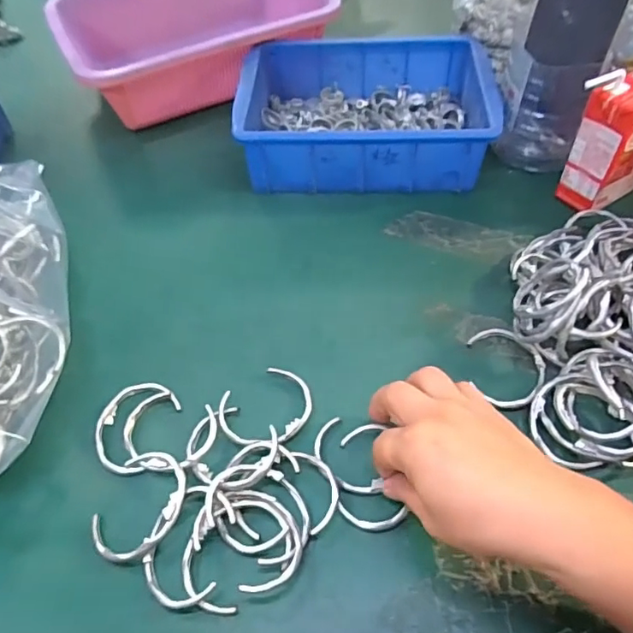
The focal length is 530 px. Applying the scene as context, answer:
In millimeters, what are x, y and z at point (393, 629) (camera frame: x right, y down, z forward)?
(43, 175, 294)

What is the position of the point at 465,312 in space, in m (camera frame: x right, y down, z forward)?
(0.121, -0.003, 0.426)

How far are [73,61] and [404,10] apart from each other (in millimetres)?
457

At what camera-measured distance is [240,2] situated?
71.0 cm

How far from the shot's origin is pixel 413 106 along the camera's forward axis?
0.561 metres

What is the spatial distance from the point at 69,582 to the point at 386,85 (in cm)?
55.0

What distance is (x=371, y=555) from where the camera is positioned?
1.040 feet

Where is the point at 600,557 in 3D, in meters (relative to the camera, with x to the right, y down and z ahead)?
(0.128, 0.108, 0.236)

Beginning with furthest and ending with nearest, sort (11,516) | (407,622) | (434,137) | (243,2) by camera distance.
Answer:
(243,2)
(434,137)
(11,516)
(407,622)

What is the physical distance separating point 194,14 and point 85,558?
67.5 cm

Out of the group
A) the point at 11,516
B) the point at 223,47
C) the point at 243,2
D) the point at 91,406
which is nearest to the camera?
the point at 11,516

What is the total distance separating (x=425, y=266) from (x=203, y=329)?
0.646 feet

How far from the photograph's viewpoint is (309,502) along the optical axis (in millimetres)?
338

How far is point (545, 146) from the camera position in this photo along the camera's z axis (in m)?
0.542

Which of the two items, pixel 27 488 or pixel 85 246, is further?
pixel 85 246

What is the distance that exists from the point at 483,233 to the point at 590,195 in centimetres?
9.8

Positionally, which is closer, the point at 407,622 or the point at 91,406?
the point at 407,622

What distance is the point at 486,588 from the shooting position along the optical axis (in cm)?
30.5

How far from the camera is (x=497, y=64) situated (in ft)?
1.795

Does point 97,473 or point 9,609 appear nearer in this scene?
point 9,609

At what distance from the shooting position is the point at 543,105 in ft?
1.645

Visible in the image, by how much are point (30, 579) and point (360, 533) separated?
0.202 meters

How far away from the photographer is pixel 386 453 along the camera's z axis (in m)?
0.297
